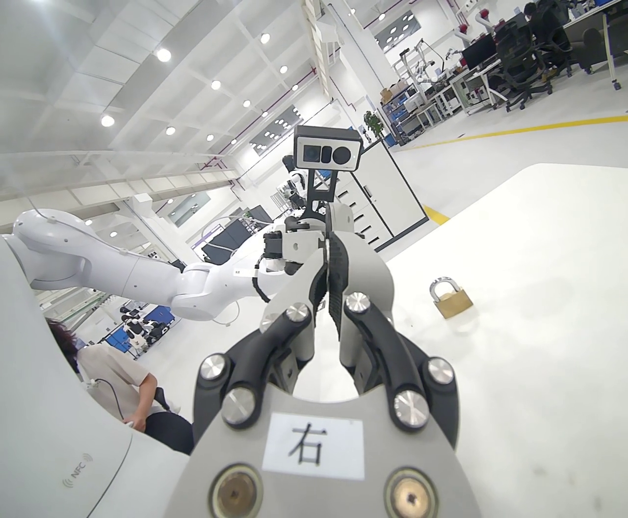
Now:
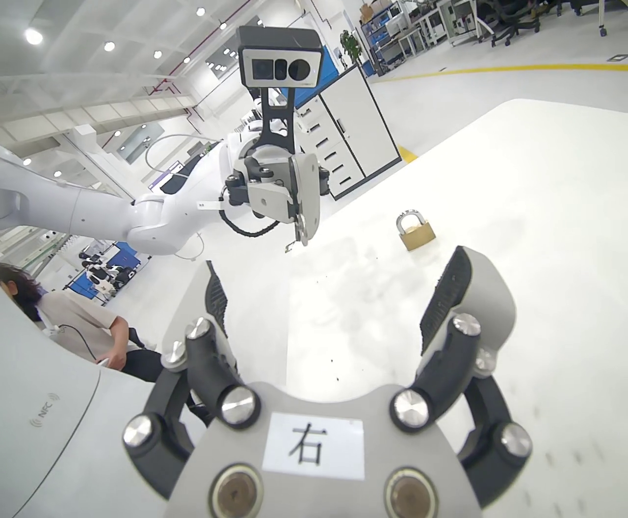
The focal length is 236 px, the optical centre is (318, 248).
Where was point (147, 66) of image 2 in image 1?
[200, 147]
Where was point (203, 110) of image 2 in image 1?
[245, 181]
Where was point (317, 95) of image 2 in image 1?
hidden
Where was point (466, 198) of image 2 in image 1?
[501, 263]
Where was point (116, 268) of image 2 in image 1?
[151, 323]
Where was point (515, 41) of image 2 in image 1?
[530, 105]
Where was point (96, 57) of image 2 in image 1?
[158, 139]
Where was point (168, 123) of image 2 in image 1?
[214, 193]
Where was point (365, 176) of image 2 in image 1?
[393, 236]
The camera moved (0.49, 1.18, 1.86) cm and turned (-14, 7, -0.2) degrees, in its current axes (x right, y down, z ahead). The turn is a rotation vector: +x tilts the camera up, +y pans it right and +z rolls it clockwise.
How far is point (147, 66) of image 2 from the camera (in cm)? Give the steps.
In image 1: (200, 147)
Lens distortion: too large to triangulate
Depth by eye ≈ 458.3 cm
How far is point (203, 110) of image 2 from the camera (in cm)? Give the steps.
In image 1: (245, 181)
Lens distortion: small
Corrected for the turn = (245, 181) rotated by (14, -7, 0.2) degrees = (202, 107)
Shift in y = 107 - 110 = -3 px, too small to triangulate
Depth by eye ≈ 543.7 cm
